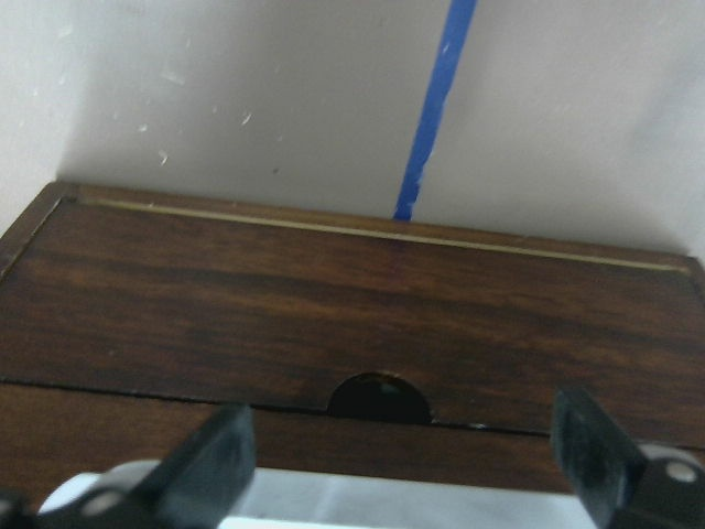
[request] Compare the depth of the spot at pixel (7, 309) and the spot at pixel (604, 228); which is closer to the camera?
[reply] spot at pixel (7, 309)
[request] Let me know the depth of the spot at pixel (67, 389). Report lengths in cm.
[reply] 18.0
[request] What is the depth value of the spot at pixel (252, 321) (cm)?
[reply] 21.3
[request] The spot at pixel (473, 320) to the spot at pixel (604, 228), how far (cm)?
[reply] 9.4
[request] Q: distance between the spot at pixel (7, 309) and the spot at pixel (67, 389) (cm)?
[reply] 4.8
